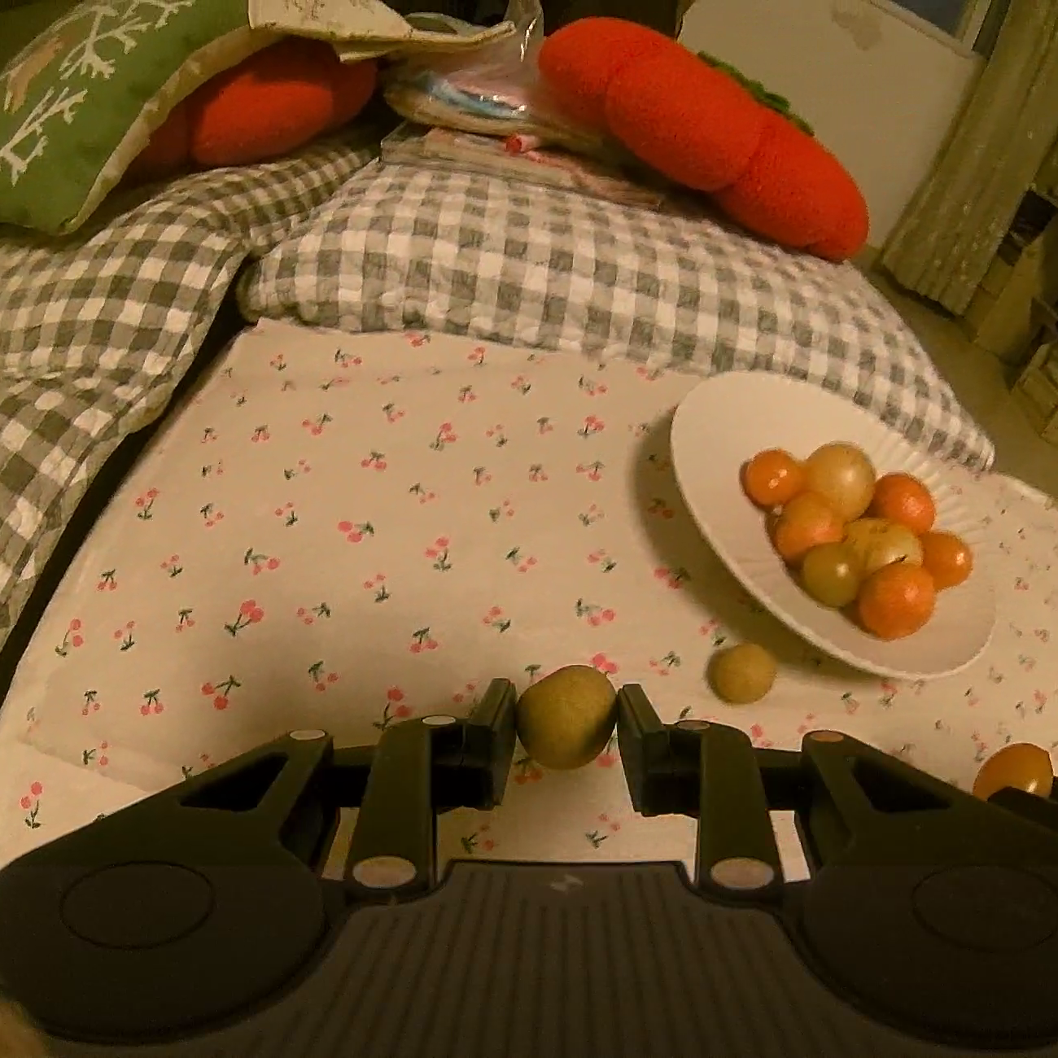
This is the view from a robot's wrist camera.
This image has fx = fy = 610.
After a horizontal mirror of the image, is the small greenish-yellow round fruit located at (566, 714) found to the left or right of the pale yellow fruit located at (878, 541)?
right
If this photo were rotated 90 degrees counterclockwise, would the small greenish-yellow round fruit located at (566, 714) be above or below the pale yellow fruit located at (878, 541)?
below
After exchanging the positions of the small greenish-yellow round fruit located at (566, 714) and the pale yellow fruit located at (878, 541), would the camera see the pale yellow fruit located at (878, 541) as the more distant of the two?
no
If a depth map placed the pale yellow fruit located at (878, 541) at the distance where the small greenish-yellow round fruit located at (566, 714) really is, would the mapped distance for the pale yellow fruit located at (878, 541) be too high or too low?
too low
After a quarter turn clockwise of the image, which of the pale yellow fruit located at (878, 541) or the small greenish-yellow round fruit located at (566, 714) lies closer to the left edge?
the small greenish-yellow round fruit
A horizontal line sweeps up the photo from the bottom edge. Which of the pale yellow fruit located at (878, 541) or the small greenish-yellow round fruit located at (566, 714) does it touch first?
the small greenish-yellow round fruit
